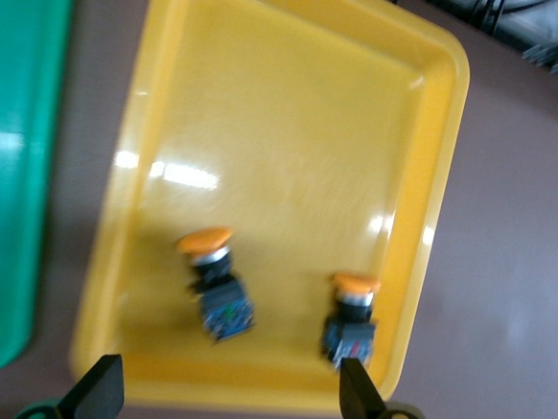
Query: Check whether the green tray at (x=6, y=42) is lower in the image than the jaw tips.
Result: No.
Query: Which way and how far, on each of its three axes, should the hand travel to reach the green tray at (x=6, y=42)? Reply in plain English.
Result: 153 mm to the left, 173 mm up and 97 mm forward in the gripper frame.
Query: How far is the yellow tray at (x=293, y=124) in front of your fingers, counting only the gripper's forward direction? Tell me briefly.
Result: 157 mm ahead.
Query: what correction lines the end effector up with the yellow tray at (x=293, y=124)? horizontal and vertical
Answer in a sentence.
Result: Shift 41 mm to the right and 131 mm up.
